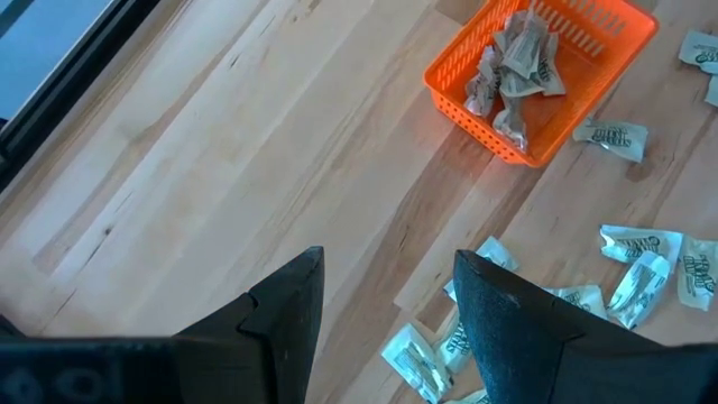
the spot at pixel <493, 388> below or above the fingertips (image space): below
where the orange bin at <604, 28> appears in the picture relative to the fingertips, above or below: above
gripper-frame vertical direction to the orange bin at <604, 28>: up
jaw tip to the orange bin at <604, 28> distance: 32.1 centimetres
